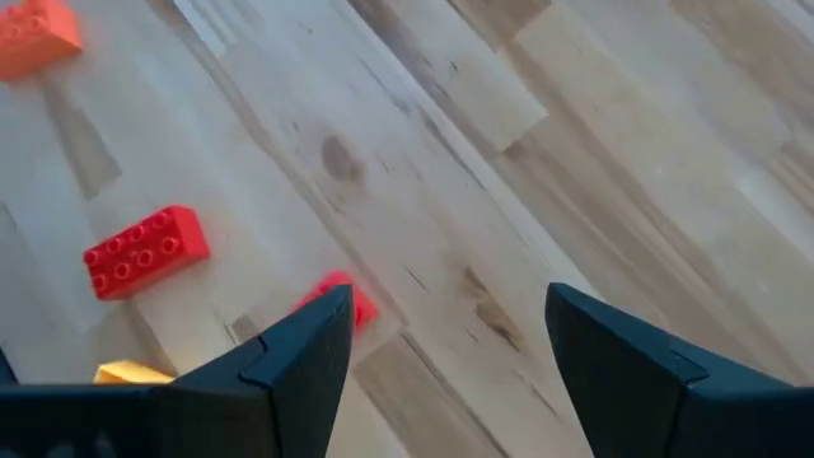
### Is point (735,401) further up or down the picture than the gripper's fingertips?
down

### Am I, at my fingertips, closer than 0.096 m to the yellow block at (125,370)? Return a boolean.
false

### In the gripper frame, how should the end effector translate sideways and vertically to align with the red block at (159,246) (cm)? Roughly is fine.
left: 16 cm, then down: 3 cm

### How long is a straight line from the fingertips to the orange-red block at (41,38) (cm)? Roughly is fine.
33 cm

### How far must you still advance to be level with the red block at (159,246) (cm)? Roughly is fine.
12 cm

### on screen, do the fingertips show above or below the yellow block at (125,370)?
above

